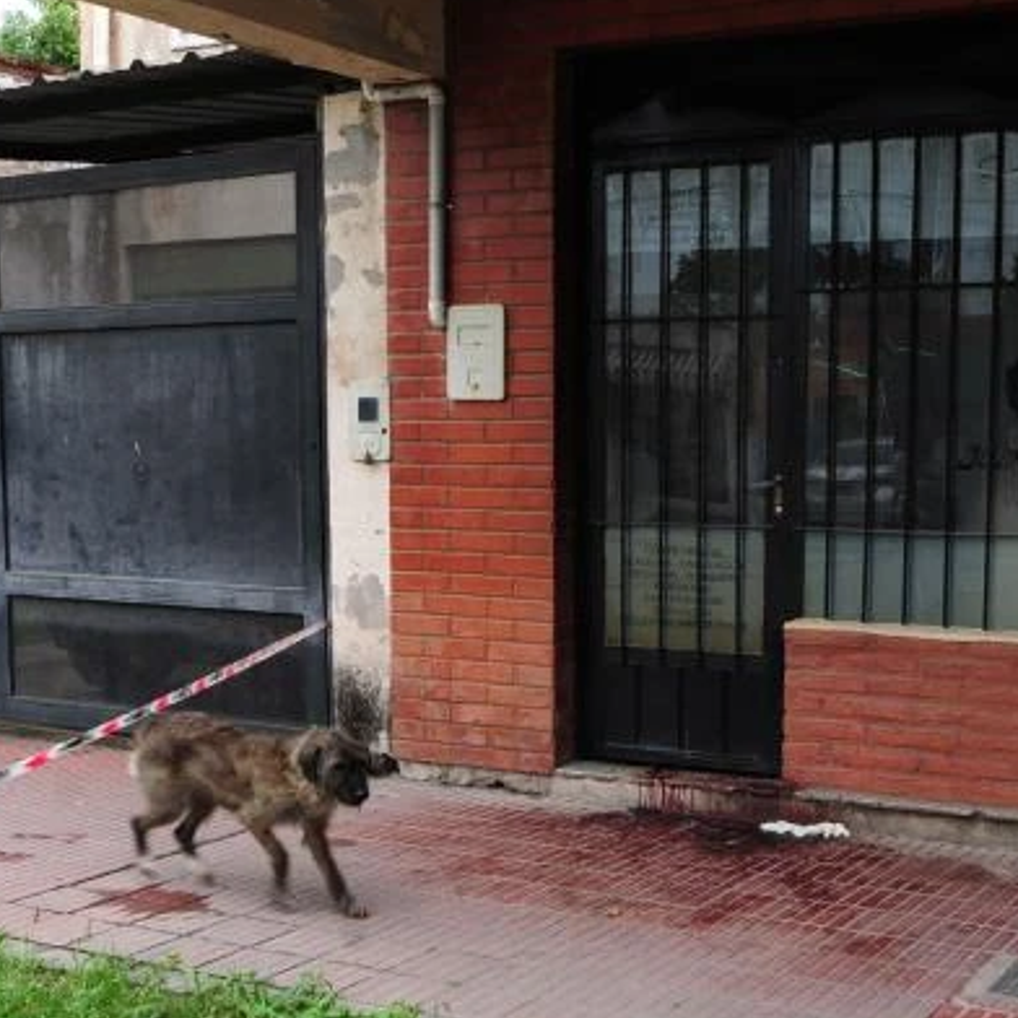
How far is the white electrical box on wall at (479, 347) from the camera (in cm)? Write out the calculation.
Endpoints: (476, 304), (475, 402)
True span ≈ 40.6 cm
Apparent span = √((476 − 475)² + (402 − 304)²) = 98 px
Focal length ≈ 1780 px
Distance = focal length × true span ÷ apparent span = 1780 × 40.6 ÷ 98 = 737.4 cm
